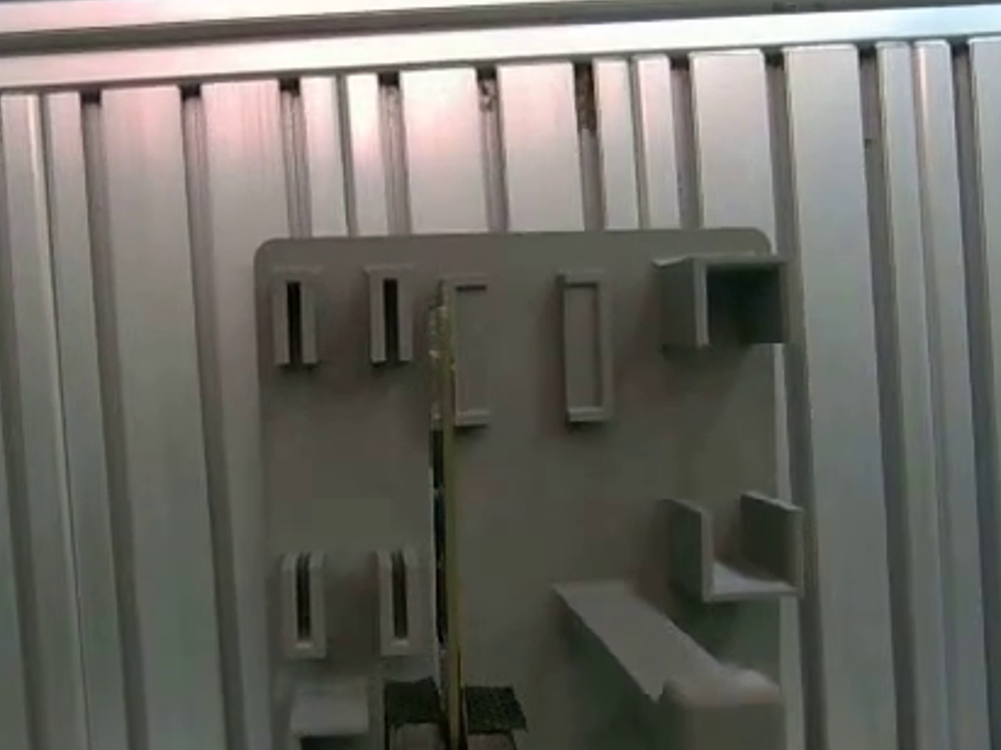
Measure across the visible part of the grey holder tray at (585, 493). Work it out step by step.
Real size ≈ 19.9 cm
Edges: (266, 520), (797, 509)
Apparent size = √((797 - 266)² + (520 - 509)²) = 531 px
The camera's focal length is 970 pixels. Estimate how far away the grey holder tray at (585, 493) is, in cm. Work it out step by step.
Distance = focal length × real size / apparent size = 970 × 19.9 / 531 = 36.4 cm
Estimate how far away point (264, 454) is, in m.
0.38
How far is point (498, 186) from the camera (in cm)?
39.2
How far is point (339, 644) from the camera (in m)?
0.38
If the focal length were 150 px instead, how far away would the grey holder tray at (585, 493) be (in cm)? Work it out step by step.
Distance = focal length × real size / apparent size = 150 × 19.9 / 531 = 5.6 cm
